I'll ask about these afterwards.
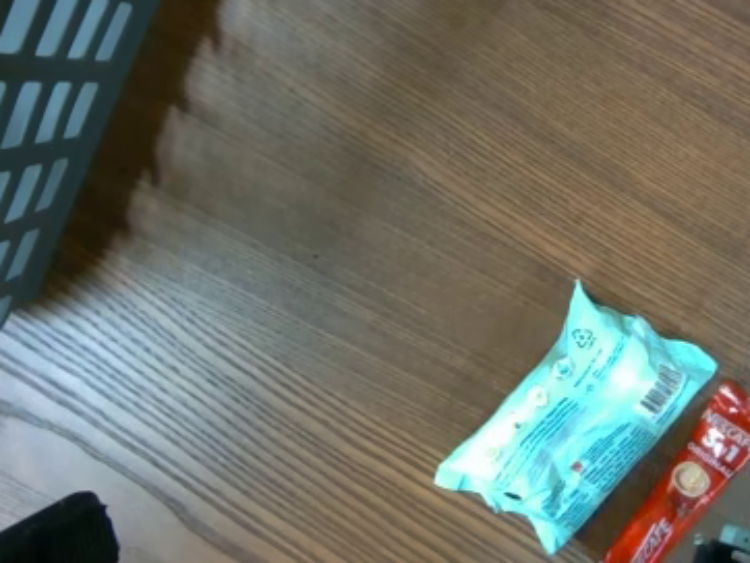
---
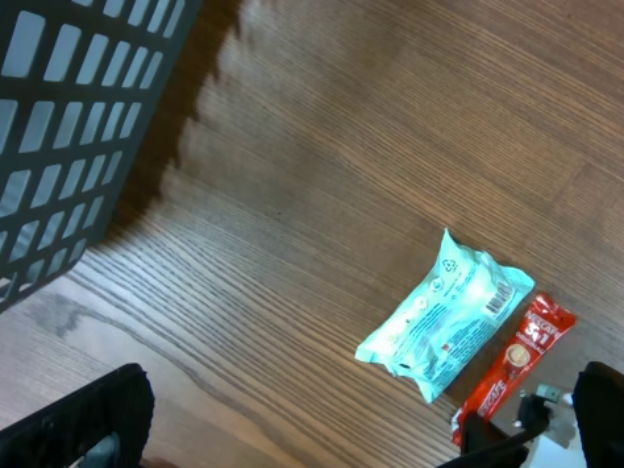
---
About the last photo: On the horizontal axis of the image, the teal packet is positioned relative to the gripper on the right.
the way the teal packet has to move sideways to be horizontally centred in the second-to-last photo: left.
